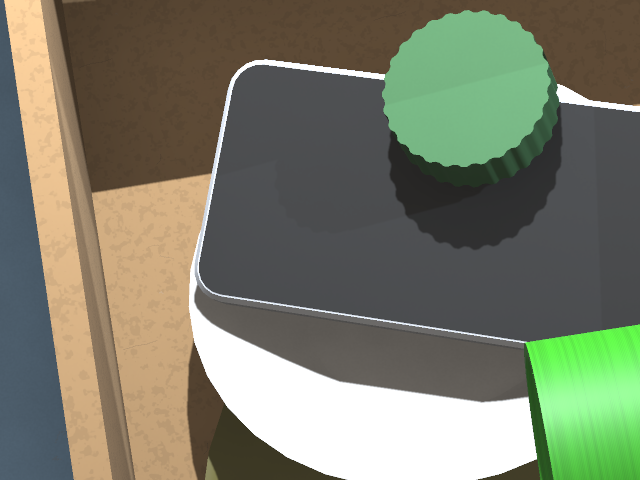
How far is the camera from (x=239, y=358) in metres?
0.792

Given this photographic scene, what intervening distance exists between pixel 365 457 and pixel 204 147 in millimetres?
141

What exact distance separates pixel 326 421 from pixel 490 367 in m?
0.052

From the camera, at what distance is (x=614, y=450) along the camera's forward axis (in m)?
0.612

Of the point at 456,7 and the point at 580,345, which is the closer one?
the point at 580,345

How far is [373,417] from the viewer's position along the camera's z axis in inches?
30.77

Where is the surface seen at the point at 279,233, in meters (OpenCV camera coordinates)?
(-0.012, -0.002, 0.788)

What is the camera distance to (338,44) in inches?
34.16

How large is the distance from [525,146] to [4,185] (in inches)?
7.49

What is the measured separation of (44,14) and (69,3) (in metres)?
0.171

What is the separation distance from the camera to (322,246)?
784 mm

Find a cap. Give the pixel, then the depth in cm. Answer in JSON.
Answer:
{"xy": [471, 98], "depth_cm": 76.1}

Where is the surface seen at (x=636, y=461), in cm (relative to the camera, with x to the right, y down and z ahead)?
(7.4, 5.2, 61.1)

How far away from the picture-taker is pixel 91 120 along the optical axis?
0.859 meters

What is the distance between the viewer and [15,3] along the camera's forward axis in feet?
2.266

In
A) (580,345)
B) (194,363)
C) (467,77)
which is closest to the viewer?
(580,345)

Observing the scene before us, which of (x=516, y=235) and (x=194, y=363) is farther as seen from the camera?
(x=194, y=363)

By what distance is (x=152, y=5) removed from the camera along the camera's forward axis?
2.862 ft
